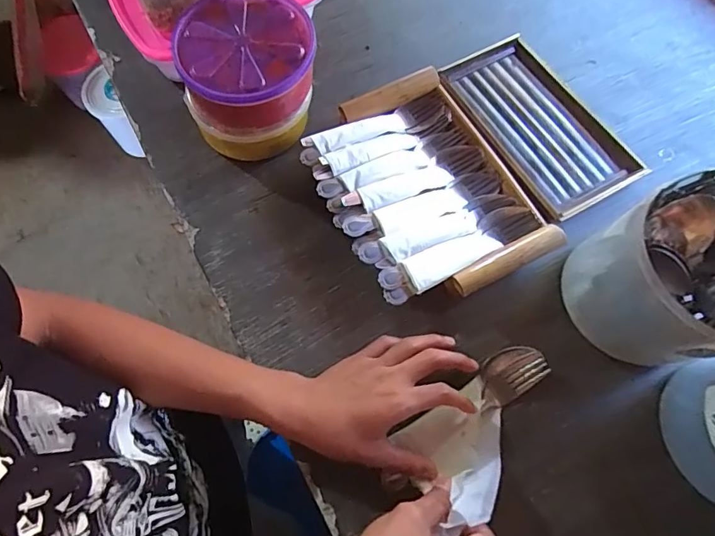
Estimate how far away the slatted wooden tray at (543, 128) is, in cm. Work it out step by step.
Edges: (484, 49), (601, 201)
Real size ~ 22.5 cm
Size in pixels = sqrt((601 - 484)**2 + (201 - 49)**2) = 192 px
Focal length ~ 470 px
Distance = focal length * real size / size in pixels = 470 * 22.5 / 192 = 55.1 cm
